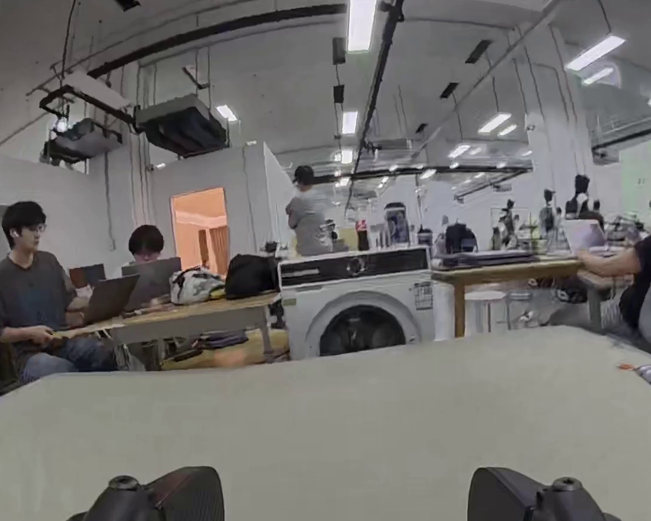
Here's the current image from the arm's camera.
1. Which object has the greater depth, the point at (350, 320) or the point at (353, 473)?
point at (350, 320)
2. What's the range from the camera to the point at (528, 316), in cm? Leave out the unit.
298
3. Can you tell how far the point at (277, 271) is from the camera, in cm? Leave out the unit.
130
